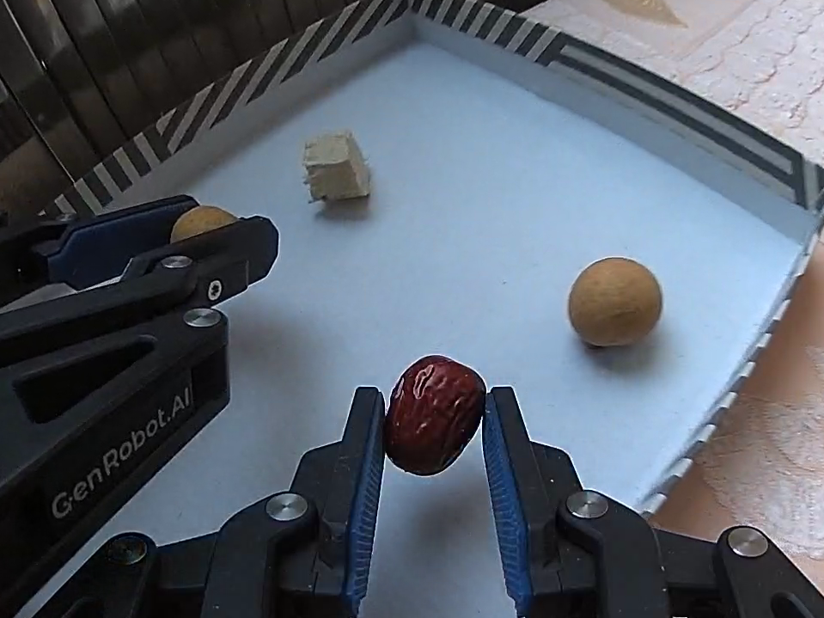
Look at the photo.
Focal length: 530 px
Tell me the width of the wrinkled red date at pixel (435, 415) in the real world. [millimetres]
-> 21 millimetres
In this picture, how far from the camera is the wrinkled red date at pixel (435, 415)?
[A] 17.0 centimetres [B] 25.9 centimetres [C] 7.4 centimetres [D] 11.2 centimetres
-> [D] 11.2 centimetres
